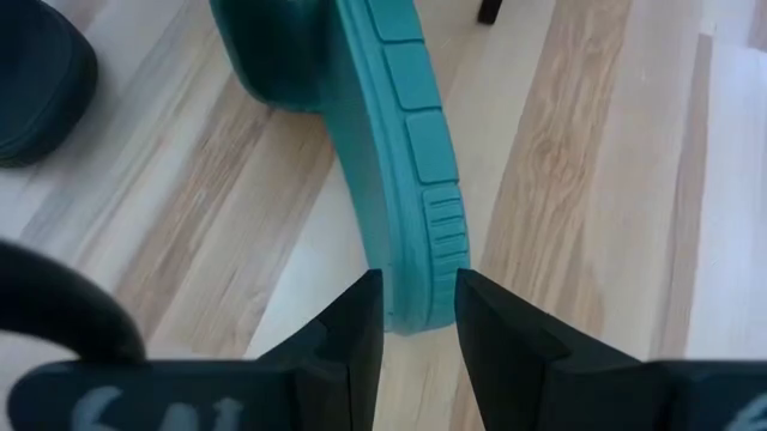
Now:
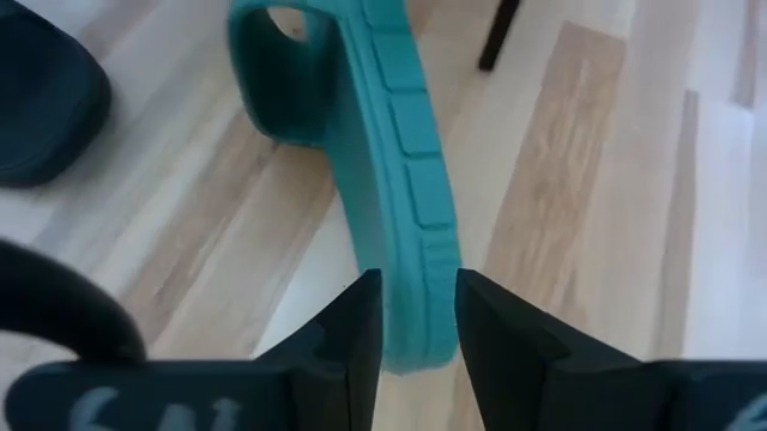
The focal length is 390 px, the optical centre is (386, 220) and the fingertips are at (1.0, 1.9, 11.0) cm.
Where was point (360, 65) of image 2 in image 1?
[351, 17]
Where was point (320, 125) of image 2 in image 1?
[314, 87]
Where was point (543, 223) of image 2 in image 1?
[548, 182]
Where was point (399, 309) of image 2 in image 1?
[402, 268]
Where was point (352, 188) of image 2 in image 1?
[351, 152]
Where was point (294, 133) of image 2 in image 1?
[288, 98]
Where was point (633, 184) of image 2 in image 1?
[641, 138]
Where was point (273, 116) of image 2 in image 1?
[266, 81]
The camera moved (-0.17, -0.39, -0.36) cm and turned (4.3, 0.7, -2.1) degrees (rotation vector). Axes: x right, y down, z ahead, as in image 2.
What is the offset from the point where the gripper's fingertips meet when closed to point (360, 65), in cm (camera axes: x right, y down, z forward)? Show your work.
Same point in image 1: (351, 17)
Lens distortion: small, but the shift is too small to rely on once the turn is undone
Estimated depth ~ 13.8 cm
Right of the camera = (x - centre x) * depth / focal length = (360 - 386) * 13.8 / 390 = -0.9 cm
Down from the camera = (y - centre y) * depth / focal length = (65 - 220) * 13.8 / 390 = -5.5 cm
From the fingertips = (right, down, depth) - fingertips = (-0.9, -5.5, 13.8) - (1.0, 1.9, 11.0) = (-1.9, -7.4, 2.8) cm
If I closed now, would that point be between the fingertips? no
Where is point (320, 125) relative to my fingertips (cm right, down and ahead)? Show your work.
Same point in image 1: (314, 87)
Lens distortion: small
With the camera's turn undone = (314, 87) rotated by (-4.3, -0.7, 2.1) degrees = (315, 116)
Disparity in y = 116 - 125 = -9 px, too small to triangulate
Estimated depth ~ 22.2 cm
Right of the camera = (x - centre x) * depth / focal length = (320 - 386) * 22.2 / 390 = -3.8 cm
Down from the camera = (y - centre y) * depth / focal length = (125 - 220) * 22.2 / 390 = -5.4 cm
From the fingertips = (right, down, depth) - fingertips = (-3.8, -5.4, 22.2) - (1.0, 1.9, 11.0) = (-4.8, -7.3, 11.2) cm
If I closed now, would that point be between the fingertips? no
